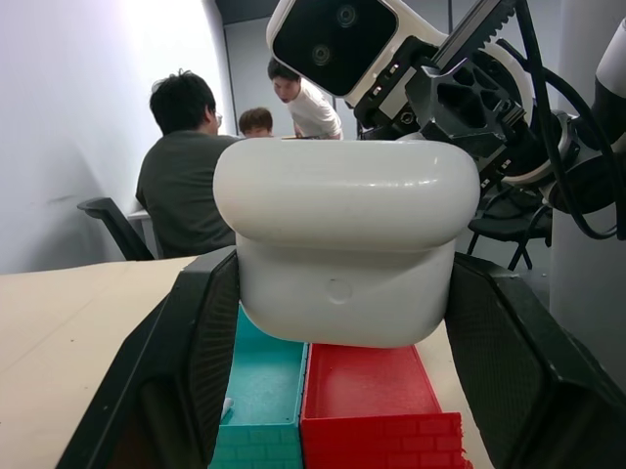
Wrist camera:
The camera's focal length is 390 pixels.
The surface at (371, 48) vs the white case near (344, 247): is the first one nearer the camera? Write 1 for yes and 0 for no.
0
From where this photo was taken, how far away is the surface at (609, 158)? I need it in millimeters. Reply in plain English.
Approximately 253mm.
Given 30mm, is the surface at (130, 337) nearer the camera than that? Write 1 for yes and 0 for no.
0
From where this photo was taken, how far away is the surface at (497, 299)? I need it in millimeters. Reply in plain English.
Somewhere near 72mm.
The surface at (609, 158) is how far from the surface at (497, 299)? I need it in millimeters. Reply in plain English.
About 254mm.
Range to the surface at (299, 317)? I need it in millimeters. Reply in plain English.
91mm, roughly.
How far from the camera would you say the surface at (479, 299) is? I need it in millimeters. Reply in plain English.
About 79mm.
